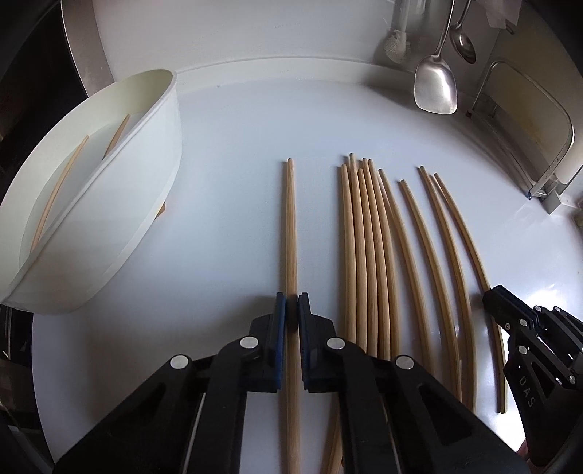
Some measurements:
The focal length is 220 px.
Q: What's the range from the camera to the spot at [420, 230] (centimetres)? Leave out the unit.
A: 15.4
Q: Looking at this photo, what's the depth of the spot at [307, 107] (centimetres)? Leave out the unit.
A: 23.7
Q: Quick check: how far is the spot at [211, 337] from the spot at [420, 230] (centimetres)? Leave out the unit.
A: 16.6
